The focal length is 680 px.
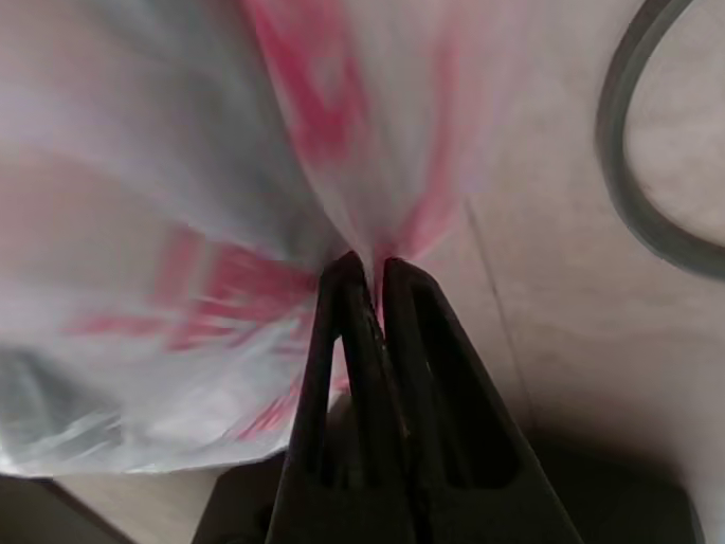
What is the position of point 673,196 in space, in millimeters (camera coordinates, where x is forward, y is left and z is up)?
(426, -188, 46)

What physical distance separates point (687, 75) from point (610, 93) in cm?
3.8

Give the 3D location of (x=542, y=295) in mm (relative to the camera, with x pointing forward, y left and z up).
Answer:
(485, -125, -17)

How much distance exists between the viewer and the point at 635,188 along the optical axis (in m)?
0.42

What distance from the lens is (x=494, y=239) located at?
45.4 cm

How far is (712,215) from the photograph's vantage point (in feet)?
1.42

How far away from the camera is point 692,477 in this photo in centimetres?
63.8

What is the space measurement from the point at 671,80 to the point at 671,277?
14.6cm

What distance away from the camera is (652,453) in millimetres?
619

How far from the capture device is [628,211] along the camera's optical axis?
428mm

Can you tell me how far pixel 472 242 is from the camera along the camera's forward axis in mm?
460

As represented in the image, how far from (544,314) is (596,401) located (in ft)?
0.39

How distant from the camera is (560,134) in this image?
0.40 m

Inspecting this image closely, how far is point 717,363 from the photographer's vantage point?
1.698 feet

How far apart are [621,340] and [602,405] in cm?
8.7

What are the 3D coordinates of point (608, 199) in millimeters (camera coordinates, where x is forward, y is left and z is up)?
(425, -149, 44)
